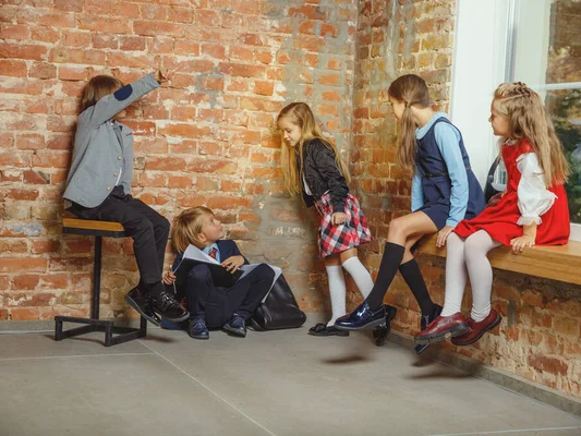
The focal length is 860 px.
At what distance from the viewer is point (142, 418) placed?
3266 mm

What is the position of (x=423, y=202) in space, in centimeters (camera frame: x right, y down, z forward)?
(67, -8, 434)

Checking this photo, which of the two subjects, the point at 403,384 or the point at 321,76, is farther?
the point at 321,76

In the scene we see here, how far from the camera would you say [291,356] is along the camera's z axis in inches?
175

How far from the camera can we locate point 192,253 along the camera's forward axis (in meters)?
4.90

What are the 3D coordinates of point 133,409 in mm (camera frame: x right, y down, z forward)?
(-620, 756, 3381)

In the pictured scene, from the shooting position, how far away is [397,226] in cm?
406

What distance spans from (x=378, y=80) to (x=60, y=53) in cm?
186

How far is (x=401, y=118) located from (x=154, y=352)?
5.72 feet

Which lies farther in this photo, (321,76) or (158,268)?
(321,76)

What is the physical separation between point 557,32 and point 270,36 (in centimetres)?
188

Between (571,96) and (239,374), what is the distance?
2010 mm

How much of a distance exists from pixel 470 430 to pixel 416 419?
223 mm

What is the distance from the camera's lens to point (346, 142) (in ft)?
18.0

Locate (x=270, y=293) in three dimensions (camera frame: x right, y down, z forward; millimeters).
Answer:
(-118, 456, 5160)

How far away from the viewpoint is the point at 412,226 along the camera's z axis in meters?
4.08

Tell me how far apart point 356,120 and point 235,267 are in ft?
4.05

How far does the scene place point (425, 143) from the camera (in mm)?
4225

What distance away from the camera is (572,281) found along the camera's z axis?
3388mm

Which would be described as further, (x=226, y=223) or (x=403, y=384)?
(x=226, y=223)

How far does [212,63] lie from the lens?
5155 mm

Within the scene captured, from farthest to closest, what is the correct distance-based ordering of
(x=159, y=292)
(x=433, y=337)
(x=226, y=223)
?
(x=226, y=223) → (x=159, y=292) → (x=433, y=337)

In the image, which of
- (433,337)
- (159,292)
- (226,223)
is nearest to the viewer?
(433,337)
